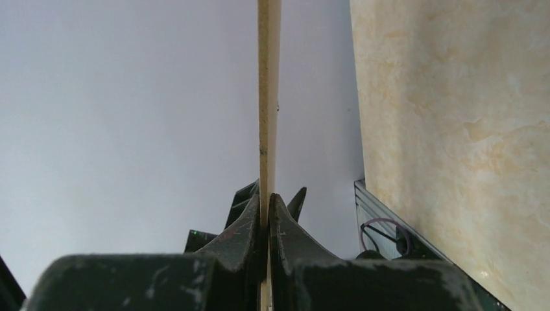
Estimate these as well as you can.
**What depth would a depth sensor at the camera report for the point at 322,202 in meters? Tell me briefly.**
It's about 0.809 m away.

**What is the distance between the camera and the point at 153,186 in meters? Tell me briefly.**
0.690 m or so.

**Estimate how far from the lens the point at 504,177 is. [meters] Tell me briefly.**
It's roughly 0.341 m from the lens.

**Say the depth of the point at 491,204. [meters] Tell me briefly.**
It's 0.369 m away.

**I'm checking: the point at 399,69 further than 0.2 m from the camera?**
Yes.

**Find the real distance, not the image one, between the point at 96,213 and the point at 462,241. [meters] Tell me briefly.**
Close to 0.773 m.

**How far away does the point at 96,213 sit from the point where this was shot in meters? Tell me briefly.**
About 0.681 m from the camera.

